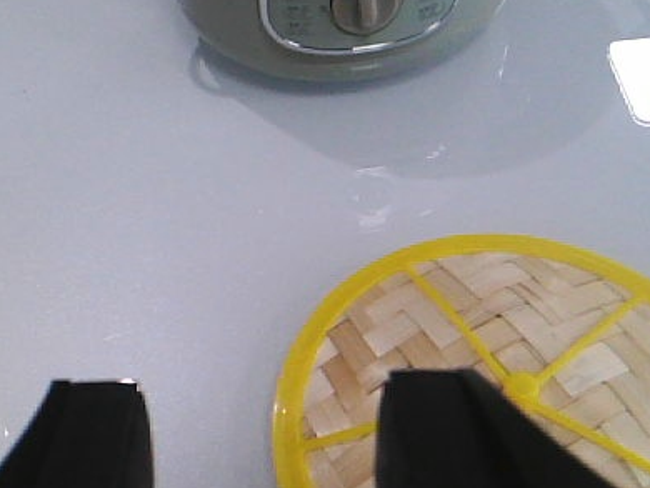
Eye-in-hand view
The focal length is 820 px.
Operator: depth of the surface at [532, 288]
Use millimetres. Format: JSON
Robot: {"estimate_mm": 422}
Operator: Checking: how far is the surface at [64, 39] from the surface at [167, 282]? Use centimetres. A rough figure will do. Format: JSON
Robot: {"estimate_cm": 26}
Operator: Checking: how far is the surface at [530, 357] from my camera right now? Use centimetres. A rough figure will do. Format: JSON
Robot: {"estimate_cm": 39}
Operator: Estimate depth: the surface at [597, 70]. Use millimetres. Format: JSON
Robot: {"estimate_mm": 567}
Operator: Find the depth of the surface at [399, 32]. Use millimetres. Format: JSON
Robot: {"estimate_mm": 505}
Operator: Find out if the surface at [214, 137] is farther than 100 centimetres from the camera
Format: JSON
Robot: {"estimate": false}
